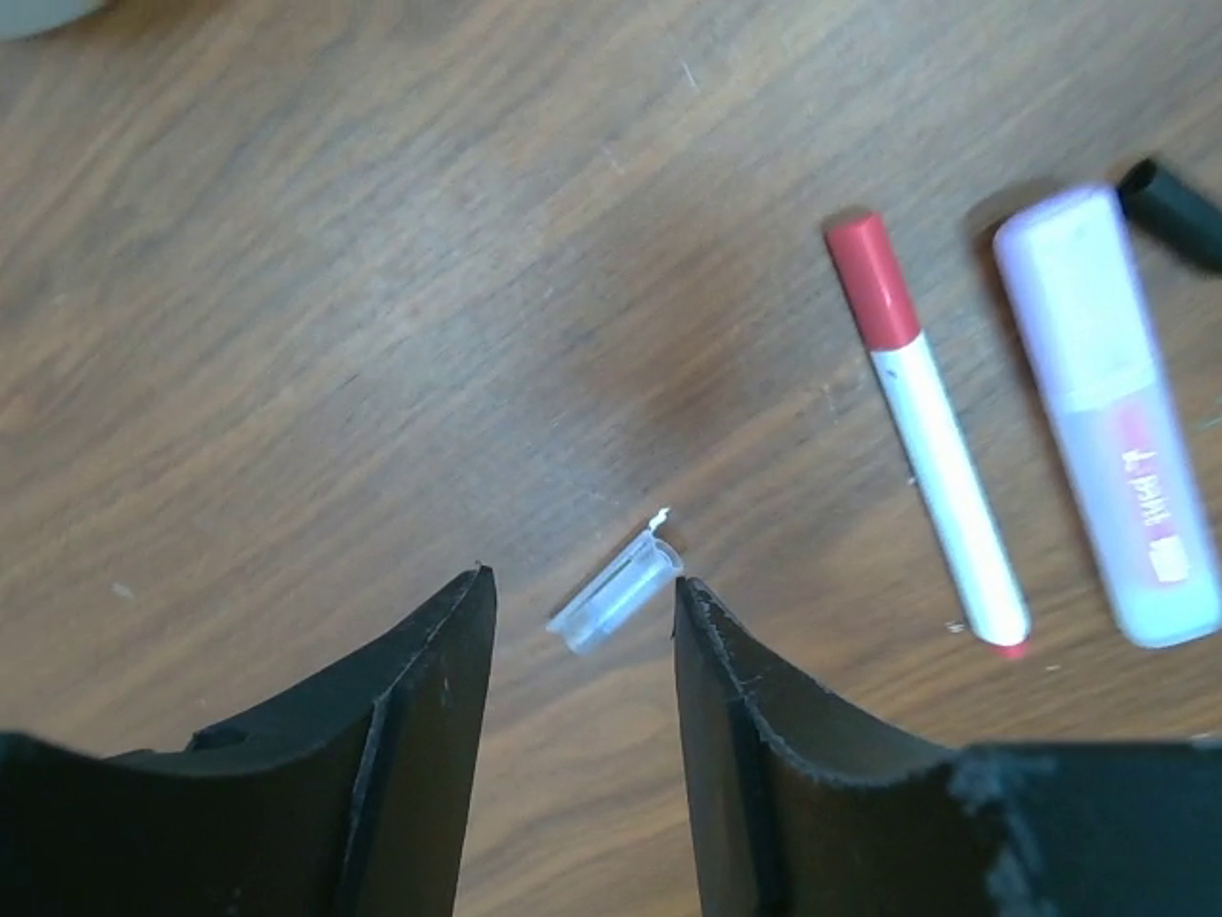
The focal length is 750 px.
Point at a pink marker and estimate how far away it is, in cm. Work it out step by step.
Location: (860, 243)
Endpoints: (905, 448), (959, 428)
Apparent size = sqrt((959 - 905)**2 + (448 - 428)**2) = 58 px
Physical size ~ 1.3 cm
Distance from the camera = focal length * physical size / apparent size = 750 * 1.3 / 58 = 16.8 cm
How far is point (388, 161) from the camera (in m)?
0.18
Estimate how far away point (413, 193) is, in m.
0.18
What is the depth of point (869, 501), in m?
0.20
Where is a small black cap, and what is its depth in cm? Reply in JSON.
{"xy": [1180, 218], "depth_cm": 15.7}
